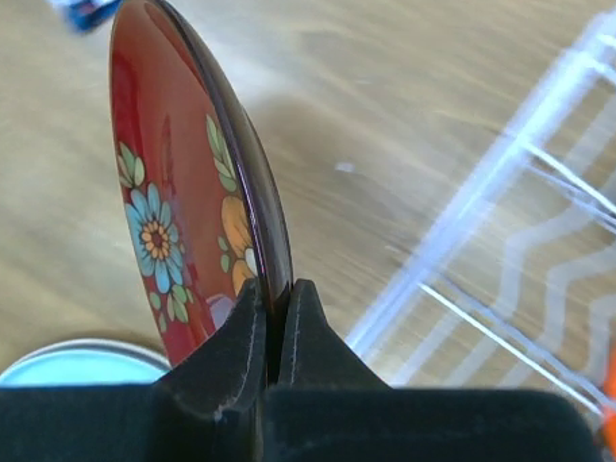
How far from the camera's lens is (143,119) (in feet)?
0.678

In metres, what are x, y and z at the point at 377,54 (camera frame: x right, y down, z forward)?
(0.045, -0.115, 0.345)

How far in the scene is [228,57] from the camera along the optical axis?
0.350 meters

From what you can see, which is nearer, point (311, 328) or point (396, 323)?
point (311, 328)

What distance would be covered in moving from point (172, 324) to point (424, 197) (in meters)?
0.194

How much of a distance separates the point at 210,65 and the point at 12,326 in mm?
342

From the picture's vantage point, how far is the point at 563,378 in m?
0.375

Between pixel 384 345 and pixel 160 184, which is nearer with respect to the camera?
pixel 160 184

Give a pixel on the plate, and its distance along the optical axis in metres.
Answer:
(169, 199), 0.217 metres

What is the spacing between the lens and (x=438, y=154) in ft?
1.161

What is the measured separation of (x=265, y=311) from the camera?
11.8 centimetres

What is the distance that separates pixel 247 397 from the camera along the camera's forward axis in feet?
0.242

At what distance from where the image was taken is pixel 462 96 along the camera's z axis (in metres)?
0.346

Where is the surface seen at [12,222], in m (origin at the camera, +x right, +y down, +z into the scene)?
(-0.213, -0.006, 0.378)

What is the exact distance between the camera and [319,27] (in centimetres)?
34.4

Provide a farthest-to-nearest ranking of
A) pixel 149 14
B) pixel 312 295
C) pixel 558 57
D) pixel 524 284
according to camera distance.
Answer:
1. pixel 524 284
2. pixel 558 57
3. pixel 149 14
4. pixel 312 295

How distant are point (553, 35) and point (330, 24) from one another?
0.470 feet

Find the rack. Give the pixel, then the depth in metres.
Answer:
[543, 185], 0.353 metres

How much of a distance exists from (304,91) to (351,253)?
0.114 meters
